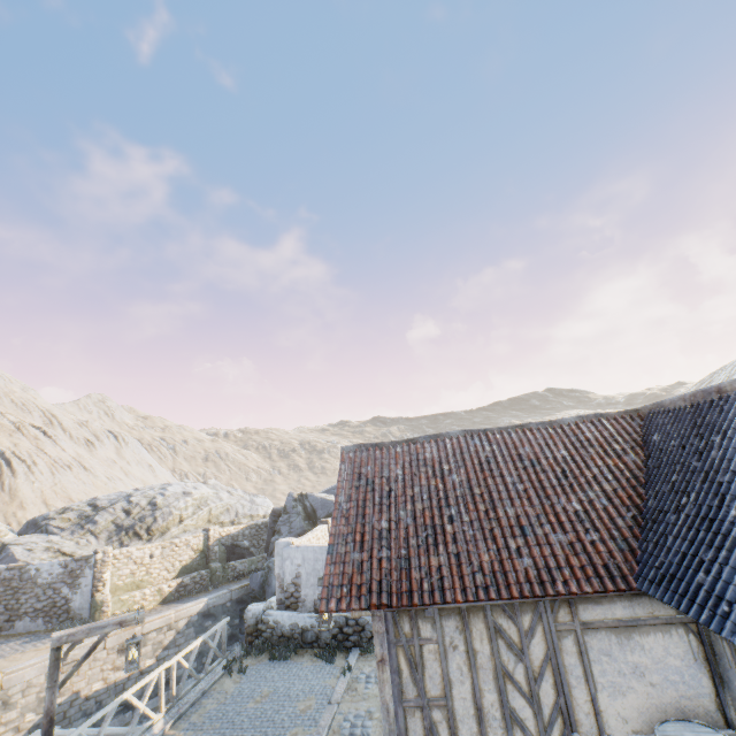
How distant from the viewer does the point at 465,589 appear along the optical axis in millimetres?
6434

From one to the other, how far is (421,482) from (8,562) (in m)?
25.1

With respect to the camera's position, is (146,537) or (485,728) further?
(146,537)

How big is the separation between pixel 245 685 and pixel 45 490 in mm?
52883

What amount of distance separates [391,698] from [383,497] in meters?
3.48

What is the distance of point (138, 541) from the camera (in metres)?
24.8

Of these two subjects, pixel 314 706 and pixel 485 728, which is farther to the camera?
pixel 314 706

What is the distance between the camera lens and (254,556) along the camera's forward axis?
82.9 feet

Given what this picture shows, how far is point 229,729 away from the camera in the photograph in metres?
8.45

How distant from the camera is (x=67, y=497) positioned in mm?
48281

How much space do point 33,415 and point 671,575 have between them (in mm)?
92291

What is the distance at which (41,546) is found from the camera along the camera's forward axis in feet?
71.4

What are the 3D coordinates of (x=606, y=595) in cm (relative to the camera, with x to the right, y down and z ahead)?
(394, 375, 608)

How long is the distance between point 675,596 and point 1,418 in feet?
263

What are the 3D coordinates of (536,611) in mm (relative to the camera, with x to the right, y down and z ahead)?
(2836, 4095, 6195)

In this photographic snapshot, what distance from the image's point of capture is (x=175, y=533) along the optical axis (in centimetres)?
2605

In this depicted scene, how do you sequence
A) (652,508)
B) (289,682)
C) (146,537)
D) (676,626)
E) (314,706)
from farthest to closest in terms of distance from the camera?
(146,537)
(289,682)
(314,706)
(652,508)
(676,626)

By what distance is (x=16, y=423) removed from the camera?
2259 inches

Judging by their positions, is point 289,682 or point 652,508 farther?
point 289,682

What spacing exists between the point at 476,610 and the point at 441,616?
0.63m

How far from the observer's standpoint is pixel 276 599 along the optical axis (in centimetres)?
1335

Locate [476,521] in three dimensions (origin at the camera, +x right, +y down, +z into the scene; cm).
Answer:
(224, 316, 757)

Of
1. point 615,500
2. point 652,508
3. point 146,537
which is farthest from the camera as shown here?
point 146,537
